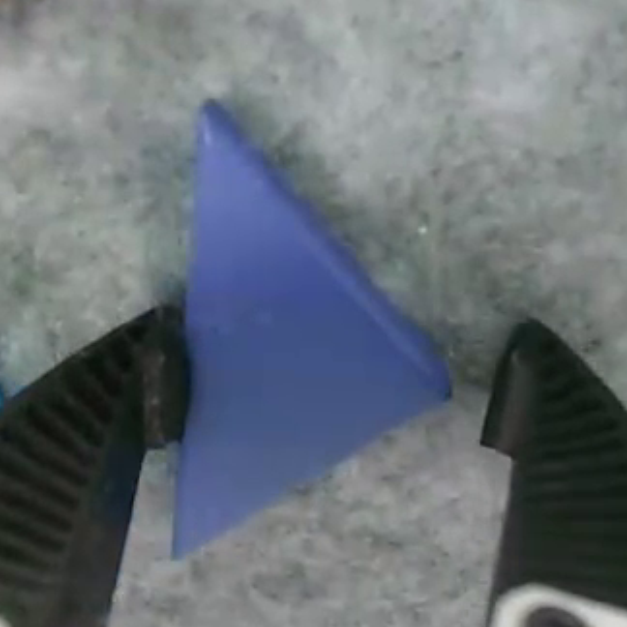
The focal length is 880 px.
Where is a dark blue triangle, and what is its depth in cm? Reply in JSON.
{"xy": [271, 337], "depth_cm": 11.3}
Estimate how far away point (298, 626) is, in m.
0.147
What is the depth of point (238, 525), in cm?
13.8
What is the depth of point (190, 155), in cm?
11.1
